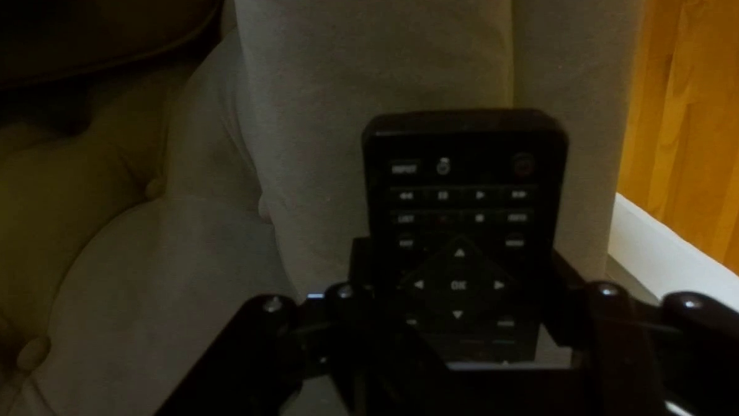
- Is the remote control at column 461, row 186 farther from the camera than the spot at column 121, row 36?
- No.
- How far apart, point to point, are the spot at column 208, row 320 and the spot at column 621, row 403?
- 191 mm.
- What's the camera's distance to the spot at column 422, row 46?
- 141 mm.
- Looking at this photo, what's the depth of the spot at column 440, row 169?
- 125 mm.
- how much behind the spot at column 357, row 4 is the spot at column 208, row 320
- 88 mm.
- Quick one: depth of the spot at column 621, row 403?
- 75 mm.
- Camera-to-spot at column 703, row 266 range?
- 410 mm.
